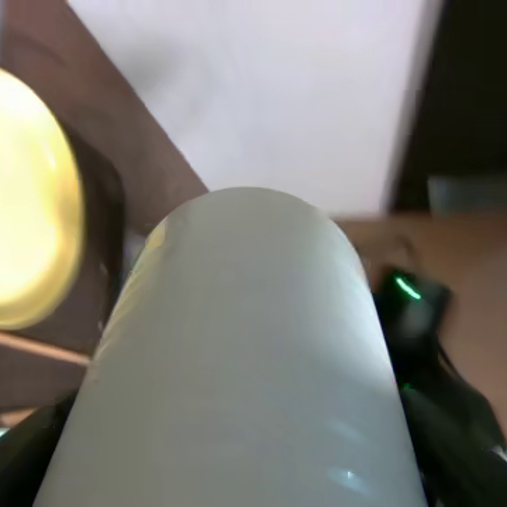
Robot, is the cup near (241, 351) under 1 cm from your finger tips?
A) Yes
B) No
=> B
